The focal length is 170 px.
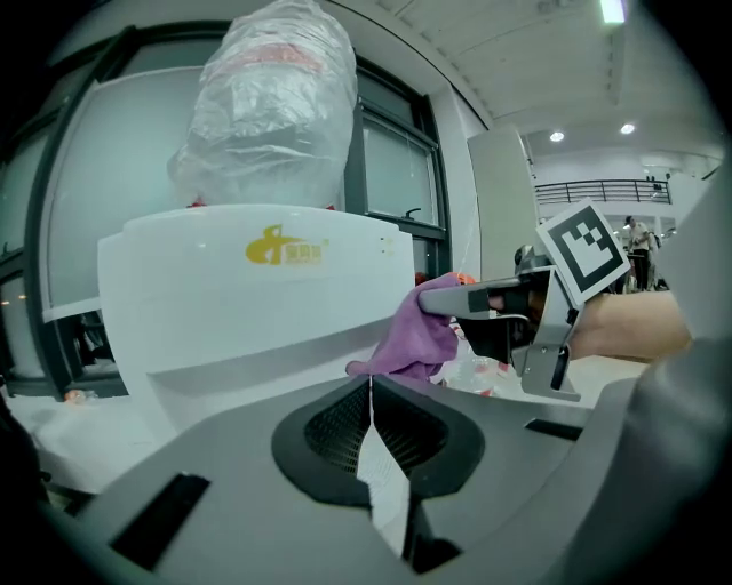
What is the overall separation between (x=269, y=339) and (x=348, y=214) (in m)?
0.123

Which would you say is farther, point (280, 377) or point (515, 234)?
point (515, 234)

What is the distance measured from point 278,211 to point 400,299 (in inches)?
5.90

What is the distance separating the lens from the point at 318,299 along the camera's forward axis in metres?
0.135

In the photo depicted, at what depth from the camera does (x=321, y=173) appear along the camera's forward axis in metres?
0.190

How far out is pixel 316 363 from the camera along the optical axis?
0.176 meters

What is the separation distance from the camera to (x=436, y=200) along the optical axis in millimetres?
1315

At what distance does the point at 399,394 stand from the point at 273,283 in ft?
0.348

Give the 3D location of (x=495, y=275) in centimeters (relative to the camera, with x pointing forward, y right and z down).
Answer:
(107.7, 92.6, -11.2)

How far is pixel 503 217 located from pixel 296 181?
4.481 ft

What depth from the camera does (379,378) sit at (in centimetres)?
9.8

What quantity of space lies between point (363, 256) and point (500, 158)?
5.029 feet

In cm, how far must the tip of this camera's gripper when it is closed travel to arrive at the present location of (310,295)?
7.5

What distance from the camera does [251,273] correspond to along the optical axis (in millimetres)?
104

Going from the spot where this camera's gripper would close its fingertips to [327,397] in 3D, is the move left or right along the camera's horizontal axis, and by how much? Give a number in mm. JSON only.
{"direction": "left", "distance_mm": 27}

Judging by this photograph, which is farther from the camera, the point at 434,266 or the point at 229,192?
the point at 434,266

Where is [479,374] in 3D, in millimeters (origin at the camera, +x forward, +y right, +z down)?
(653, 505, 373)

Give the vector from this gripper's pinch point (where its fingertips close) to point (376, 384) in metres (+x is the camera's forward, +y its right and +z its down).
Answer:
(-0.015, -0.002, 0.002)

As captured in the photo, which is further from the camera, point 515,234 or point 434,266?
point 434,266

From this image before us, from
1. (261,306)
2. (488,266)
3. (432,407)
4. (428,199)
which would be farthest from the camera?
(428,199)

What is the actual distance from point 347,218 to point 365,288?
6.6cm

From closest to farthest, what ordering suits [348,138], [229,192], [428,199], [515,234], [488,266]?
[229,192]
[348,138]
[515,234]
[488,266]
[428,199]

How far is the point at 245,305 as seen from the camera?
103 mm

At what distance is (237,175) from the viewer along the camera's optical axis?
12.9 centimetres

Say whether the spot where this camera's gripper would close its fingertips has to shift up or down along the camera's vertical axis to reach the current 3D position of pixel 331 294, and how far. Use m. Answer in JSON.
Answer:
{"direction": "up", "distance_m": 0.051}

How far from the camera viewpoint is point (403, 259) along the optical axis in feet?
0.645

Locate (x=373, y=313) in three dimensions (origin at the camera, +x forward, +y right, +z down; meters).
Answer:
(0.171, 0.006, 0.022)
